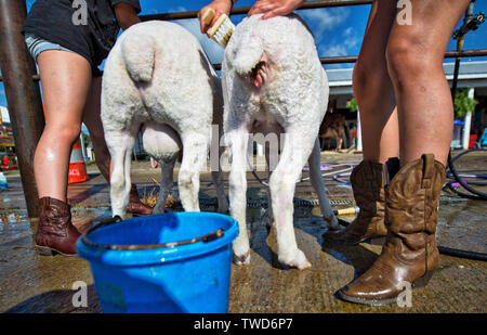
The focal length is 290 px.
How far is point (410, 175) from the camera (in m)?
0.70
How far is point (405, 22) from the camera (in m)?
0.72
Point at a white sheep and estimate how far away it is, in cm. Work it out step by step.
Position in the image: (274, 105)
Edges: (272, 18), (280, 261)
Size in the image = √((280 − 272)² + (261 − 18)²) = 243 px
Physical size ≈ 62.6 cm
Depth = focal length × physical size ÷ size in the image = 290 × 62.6 ÷ 243 = 74.7 cm
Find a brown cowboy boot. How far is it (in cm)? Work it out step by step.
Position in the image: (404, 235)
Edges: (378, 304), (433, 156)
Size in the image = √((433 − 378)² + (304 − 156)²) = 158 px
Physical size ≈ 37.9 cm
Depth = focal length × physical size ÷ size in the image = 290 × 37.9 ÷ 158 = 69.6 cm
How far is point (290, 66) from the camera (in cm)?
71.6
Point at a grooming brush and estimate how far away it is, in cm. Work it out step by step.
Position in the image: (219, 27)
Edges: (208, 9), (227, 42)
Size in the image = √((227 − 208)² + (42 − 9)²) = 38 px
Physical size ≈ 11.2 cm
Depth = focal length × physical size ÷ size in the image = 290 × 11.2 ÷ 38 = 85.5 cm
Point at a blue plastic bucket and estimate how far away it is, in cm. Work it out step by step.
Position in the image: (161, 263)
Edges: (80, 256), (231, 260)
Size in the image = √((231 − 80)² + (260 − 256)²) = 151 px
Physical size ≈ 26.4 cm
Depth = focal length × physical size ÷ size in the image = 290 × 26.4 ÷ 151 = 50.7 cm
